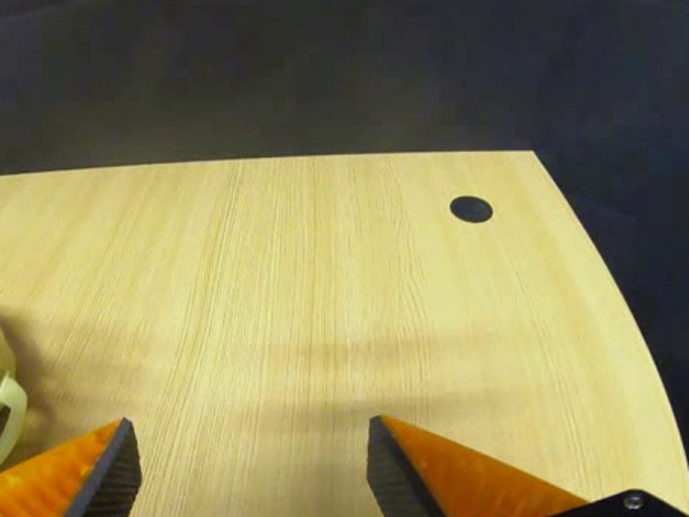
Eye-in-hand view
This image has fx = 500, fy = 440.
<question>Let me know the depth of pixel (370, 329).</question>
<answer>I'd estimate 480 mm.</answer>
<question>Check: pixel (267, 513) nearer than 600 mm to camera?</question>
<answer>yes</answer>
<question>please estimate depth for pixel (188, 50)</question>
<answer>About 527 mm from the camera.</answer>
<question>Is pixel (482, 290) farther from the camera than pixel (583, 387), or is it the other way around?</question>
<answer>The farther one is pixel (482, 290).</answer>
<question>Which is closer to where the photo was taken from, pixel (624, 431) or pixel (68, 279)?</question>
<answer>Pixel (624, 431) sits closer.</answer>
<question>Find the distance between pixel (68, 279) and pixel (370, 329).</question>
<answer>approx 364 mm</answer>
